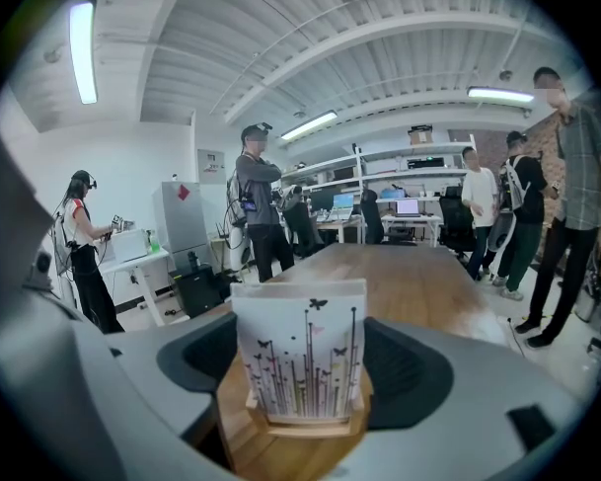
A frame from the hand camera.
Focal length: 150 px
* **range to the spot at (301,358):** 7.4 cm
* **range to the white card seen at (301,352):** 7.3 cm
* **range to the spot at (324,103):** 216.1 cm
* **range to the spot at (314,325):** 7.1 cm
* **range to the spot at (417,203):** 183.0 cm
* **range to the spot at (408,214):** 189.2 cm
